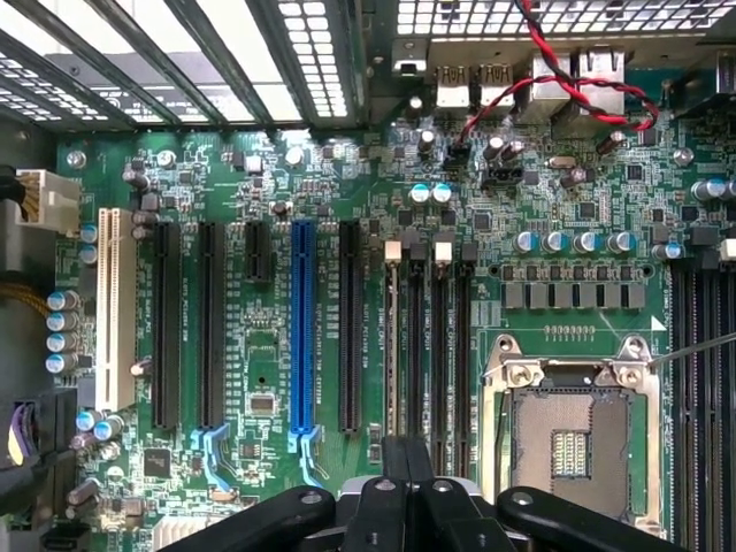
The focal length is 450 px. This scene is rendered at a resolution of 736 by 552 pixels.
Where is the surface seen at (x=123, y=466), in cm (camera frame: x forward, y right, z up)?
(20.2, -11.0, -8.4)

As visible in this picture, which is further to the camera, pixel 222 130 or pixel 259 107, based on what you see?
pixel 222 130

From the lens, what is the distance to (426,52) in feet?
0.56

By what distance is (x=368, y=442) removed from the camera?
19.9cm

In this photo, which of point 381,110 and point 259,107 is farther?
point 381,110

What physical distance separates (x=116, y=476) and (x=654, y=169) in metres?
0.28

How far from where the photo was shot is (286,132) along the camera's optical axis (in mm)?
204

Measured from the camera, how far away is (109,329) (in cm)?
18.9

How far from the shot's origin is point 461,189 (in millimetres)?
200

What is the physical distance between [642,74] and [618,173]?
0.04 m

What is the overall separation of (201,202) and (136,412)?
0.10 m

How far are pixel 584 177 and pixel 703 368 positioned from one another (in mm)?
98

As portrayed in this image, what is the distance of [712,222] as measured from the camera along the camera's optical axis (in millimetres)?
196

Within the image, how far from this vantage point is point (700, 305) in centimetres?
19.4

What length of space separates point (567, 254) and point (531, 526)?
12.8 centimetres

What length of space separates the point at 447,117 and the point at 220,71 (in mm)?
97

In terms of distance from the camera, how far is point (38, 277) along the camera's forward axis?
0.20 metres

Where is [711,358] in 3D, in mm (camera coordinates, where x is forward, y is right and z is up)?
(192, 148, -33)

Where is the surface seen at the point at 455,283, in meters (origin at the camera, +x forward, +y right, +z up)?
(0.197, 0.039, -0.001)

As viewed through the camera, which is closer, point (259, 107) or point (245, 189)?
point (259, 107)

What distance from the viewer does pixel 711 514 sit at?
192 millimetres
